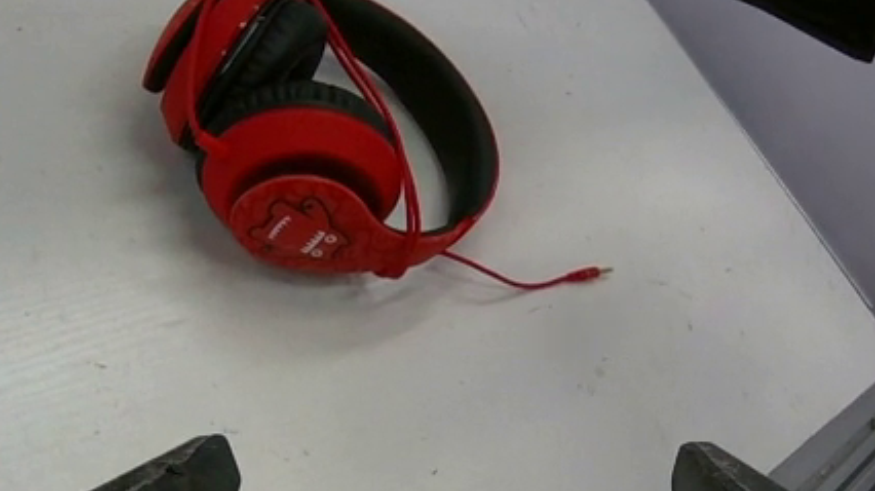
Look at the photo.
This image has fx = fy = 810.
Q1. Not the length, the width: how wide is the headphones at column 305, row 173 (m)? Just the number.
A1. 0.179

